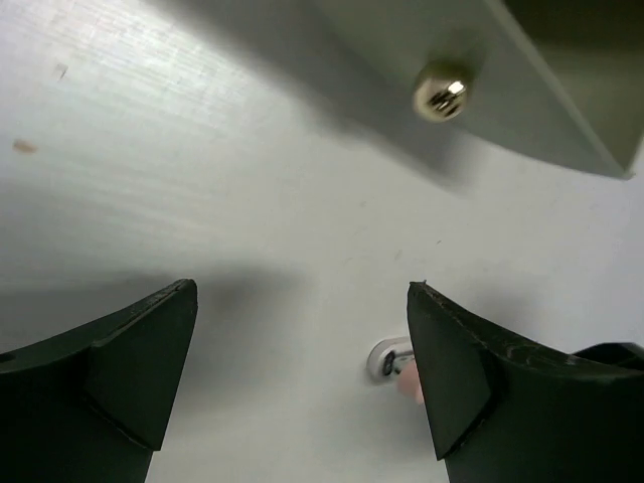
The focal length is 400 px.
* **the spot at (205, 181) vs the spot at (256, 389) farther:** spot at (256, 389)
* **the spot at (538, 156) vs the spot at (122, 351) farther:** spot at (538, 156)
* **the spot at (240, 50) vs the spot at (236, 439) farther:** spot at (236, 439)
